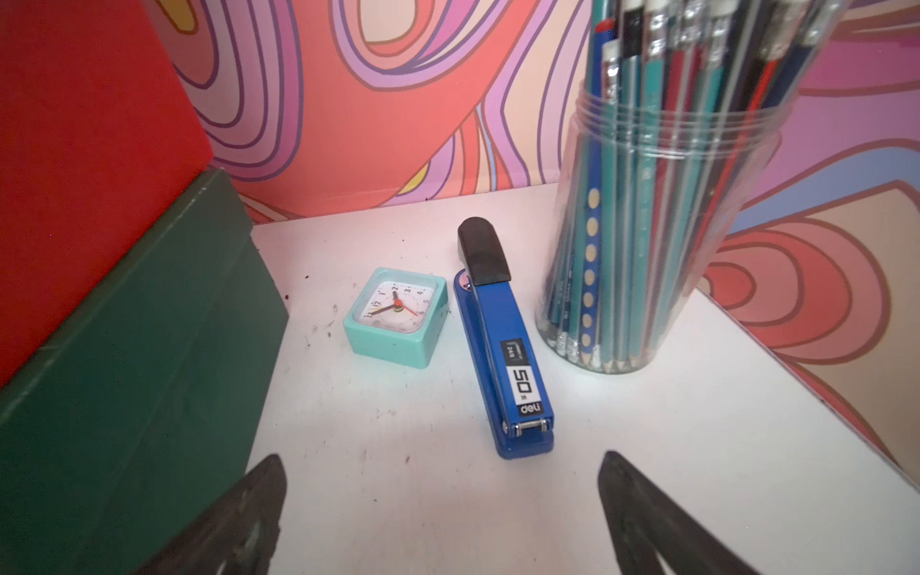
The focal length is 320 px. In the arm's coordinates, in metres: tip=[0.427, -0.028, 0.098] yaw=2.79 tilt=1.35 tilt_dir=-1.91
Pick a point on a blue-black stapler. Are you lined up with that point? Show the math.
Blue-black stapler: pixel (519, 408)
Spot straight below the gripper: (453, 557)
Gap right in the picture ≈ 0.035 m
Gap up in the picture ≈ 0.050 m
Picture right, in the arm's axes = (cos(yaw), sin(yaw)) = (cos(2.79), sin(2.79)) = (-0.939, 0.344)
Picture up, in the arm's axes = (-sin(yaw), cos(yaw)) = (-0.344, -0.939)
Move = gap right × picture right + gap up × picture up = 0.035 × (-0.939, 0.344) + 0.050 × (-0.344, -0.939) = (-0.050, -0.035) m
Goal = tip + move = (0.427, -0.028) + (-0.050, -0.035) = (0.377, -0.063) m
Distance to move = √((-0.050)² + (-0.035)²) = 0.061 m
Lined up (within 0.02 m)? 0.061 ≥ 0.02, so no
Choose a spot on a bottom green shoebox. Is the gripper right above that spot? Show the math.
Bottom green shoebox: pixel (132, 404)
Spot straight below the gripper: (453, 557)
Gap right in the picture ≈ -0.110 m
Gap up in the picture ≈ 0.020 m
Picture right, in the arm's axes = (cos(yaw), sin(yaw)) = (cos(2.79), sin(2.79)) = (-0.939, 0.344)
Picture up, in the arm's axes = (-sin(yaw), cos(yaw)) = (-0.344, -0.939)
Move = gap right × picture right + gap up × picture up = -0.110 × (-0.939, 0.344) + 0.020 × (-0.344, -0.939) = (0.096, -0.057) m
Goal = tip + move = (0.427, -0.028) + (0.096, -0.057) = (0.523, -0.085) m
Distance to move = √(0.096² + (-0.057)²) = 0.112 m
Lined up (within 0.02 m)? 0.112 ≥ 0.02, so no
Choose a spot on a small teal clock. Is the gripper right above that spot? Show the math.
Small teal clock: pixel (394, 320)
Spot straight below the gripper: (453, 557)
Gap right in the picture ≈ -0.038 m
Gap up in the picture ≈ 0.116 m
Picture right, in the arm's axes = (cos(yaw), sin(yaw)) = (cos(2.79), sin(2.79)) = (-0.939, 0.344)
Picture up, in the arm's axes = (-sin(yaw), cos(yaw)) = (-0.344, -0.939)
Move = gap right × picture right + gap up × picture up = -0.038 × (-0.939, 0.344) + 0.116 × (-0.344, -0.939) = (-0.004, -0.122) m
Goal = tip + move = (0.427, -0.028) + (-0.004, -0.122) = (0.423, -0.150) m
Distance to move = √((-0.004)² + (-0.122)²) = 0.122 m
Lined up (within 0.02 m)? 0.122 ≥ 0.02, so no
